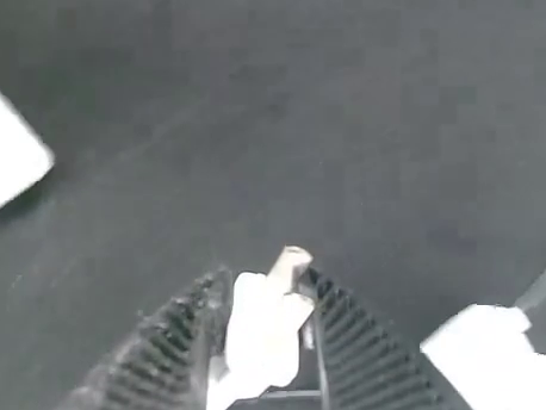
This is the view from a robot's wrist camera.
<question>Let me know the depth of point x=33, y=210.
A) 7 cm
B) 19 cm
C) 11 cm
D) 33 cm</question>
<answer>B</answer>
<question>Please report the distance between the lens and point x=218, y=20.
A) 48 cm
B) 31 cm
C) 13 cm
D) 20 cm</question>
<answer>D</answer>
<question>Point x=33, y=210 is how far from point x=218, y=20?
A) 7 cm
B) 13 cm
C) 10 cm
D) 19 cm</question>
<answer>C</answer>
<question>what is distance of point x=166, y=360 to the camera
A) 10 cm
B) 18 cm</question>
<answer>A</answer>
